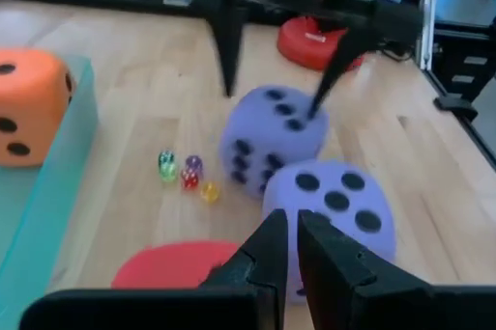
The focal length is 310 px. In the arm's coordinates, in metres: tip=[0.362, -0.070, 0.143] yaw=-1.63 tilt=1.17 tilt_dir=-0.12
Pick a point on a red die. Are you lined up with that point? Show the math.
Red die: pixel (189, 180)
Going straight down, the gripper lands: below the image
Gap right in the image ≈ -0.060 m
Gap up in the image ≈ 0.140 m
Image right, in the arm's axes = (cos(yaw), sin(yaw)) = (cos(-1.63), sin(-1.63)) = (-0.059, -0.998)
Image up, in the arm's axes = (-sin(yaw), cos(yaw)) = (0.998, -0.059)
Move = gap right × image right + gap up × image up = -0.060 × (-0.059, -0.998) + 0.140 × (0.998, -0.059) = (0.143, 0.052) m
Target = tip + move = (0.362, -0.070) + (0.143, 0.052) = (0.505, -0.018) m
Length of the move = √(0.143² + 0.052²) = 0.152 m
Lined up (within 0.02 m)? 0.152 ≥ 0.02, so no
